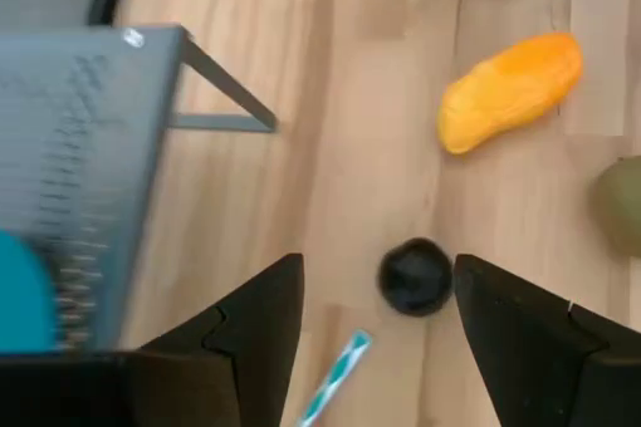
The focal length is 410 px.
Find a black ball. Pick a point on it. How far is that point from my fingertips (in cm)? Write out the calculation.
Where the fingertips would meet: at (383, 276), depth: about 11.0 cm
Black ball: at (415, 278), depth: about 28.3 cm
Forward = object depth - fingertip depth = 28.3 - 11.0 = 17.3 cm
Right of the fingertips: about 3.9 cm
Down from the fingertips: about 3.2 cm
Straight-line distance = sqrt(forward^2 + right^2 + down^2) = sqrt(17.3^2 + 3.9^2 + 3.2^2) = 18.0 cm
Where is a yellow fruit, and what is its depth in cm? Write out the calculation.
Location: (515, 83)
Opposite edges: (492, 58), (526, 124)
Size in the image = sqrt((526 - 492)^2 + (124 - 58)^2) = 74 px
Actual size: about 5.5 cm
Distance = focal length * actual size / size in the image = 410 * 5.5 / 74 = 30.5 cm
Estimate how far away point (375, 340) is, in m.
0.327
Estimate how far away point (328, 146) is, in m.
0.370
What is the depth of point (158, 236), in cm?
39.7
